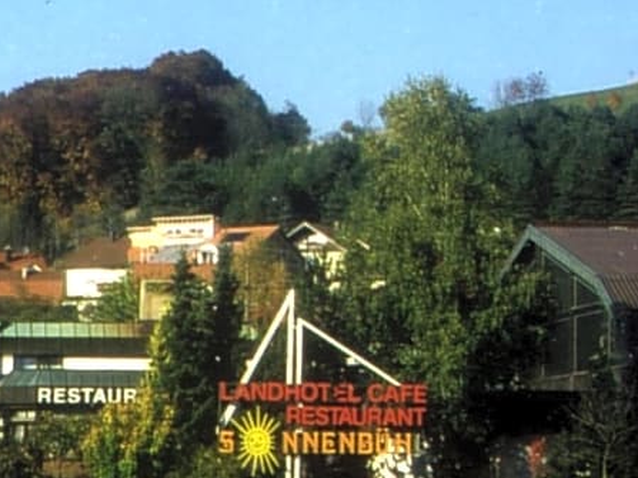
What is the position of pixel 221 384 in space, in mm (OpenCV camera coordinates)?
(-2992, 4489, 53738)

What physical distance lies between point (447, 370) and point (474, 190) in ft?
25.2

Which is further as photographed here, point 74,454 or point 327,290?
point 327,290

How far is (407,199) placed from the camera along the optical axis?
62775 millimetres

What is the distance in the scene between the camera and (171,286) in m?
76.3

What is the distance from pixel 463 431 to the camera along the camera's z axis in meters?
59.7

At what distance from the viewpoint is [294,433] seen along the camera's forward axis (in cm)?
5368

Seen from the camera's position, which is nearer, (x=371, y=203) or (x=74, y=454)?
(x=74, y=454)

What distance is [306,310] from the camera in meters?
67.2

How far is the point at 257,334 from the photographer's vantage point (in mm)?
79276

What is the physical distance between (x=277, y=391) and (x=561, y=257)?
1475 cm

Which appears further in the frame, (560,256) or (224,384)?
(560,256)

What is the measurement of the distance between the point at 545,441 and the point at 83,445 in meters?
24.8

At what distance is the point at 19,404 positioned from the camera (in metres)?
58.0

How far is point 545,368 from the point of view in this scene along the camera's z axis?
64756mm

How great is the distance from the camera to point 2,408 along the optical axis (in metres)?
57.2

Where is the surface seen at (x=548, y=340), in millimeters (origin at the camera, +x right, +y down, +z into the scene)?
(8444, 3726, 64257)

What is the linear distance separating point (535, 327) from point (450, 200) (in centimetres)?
551

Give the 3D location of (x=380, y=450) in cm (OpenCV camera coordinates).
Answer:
(194, 669, 5528)

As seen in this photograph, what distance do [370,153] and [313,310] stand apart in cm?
650

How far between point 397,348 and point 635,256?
9558 millimetres
